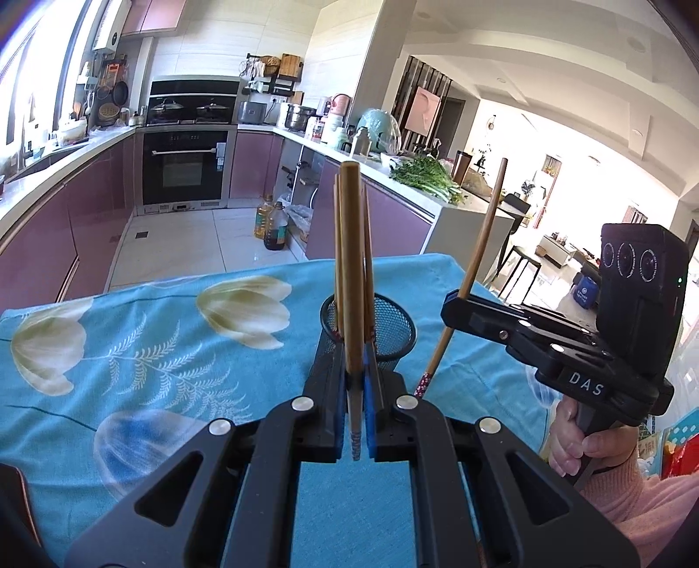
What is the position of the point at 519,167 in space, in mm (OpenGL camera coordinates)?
(3498, 2407, -4457)

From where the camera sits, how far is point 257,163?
2099 mm

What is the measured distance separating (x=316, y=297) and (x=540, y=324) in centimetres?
29.4

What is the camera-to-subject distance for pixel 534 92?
2.35 meters

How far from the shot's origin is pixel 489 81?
2.74 m

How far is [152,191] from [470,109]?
15.572 feet

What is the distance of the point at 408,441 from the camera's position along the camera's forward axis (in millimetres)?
66

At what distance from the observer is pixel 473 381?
325 millimetres

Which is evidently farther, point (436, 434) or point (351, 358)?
point (351, 358)

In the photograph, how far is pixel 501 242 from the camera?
1.14 metres

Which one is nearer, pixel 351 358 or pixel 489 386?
pixel 351 358

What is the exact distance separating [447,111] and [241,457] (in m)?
4.74

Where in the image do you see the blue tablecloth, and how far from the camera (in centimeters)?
[131,350], 21.2 centimeters

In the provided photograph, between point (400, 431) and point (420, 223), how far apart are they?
0.84 m

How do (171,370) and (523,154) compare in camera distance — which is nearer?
(171,370)

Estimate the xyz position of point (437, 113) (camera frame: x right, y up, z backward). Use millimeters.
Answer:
(1301, 2572, -3381)

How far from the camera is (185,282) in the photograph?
0.31m

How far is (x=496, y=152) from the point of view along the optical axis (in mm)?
4162
